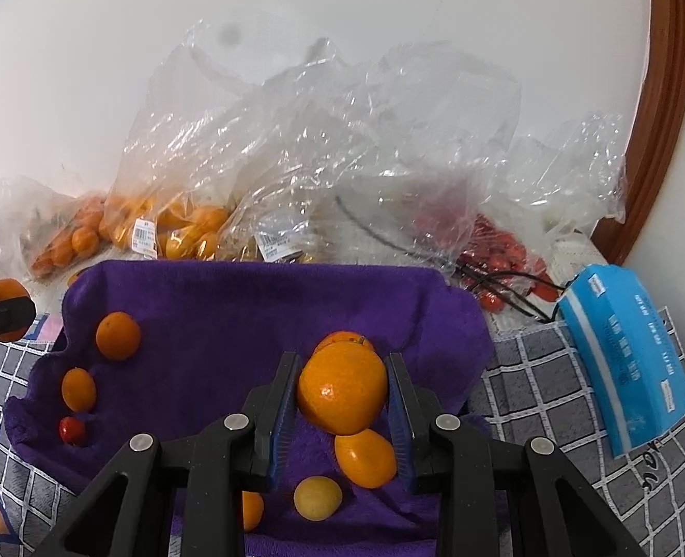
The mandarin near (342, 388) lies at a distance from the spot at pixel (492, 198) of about 29.7 cm.
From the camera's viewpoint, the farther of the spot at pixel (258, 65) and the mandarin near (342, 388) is the spot at pixel (258, 65).
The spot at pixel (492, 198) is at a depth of 31.2 cm.
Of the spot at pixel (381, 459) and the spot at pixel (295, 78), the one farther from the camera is the spot at pixel (295, 78).
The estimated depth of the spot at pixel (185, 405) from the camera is 19.7 cm.
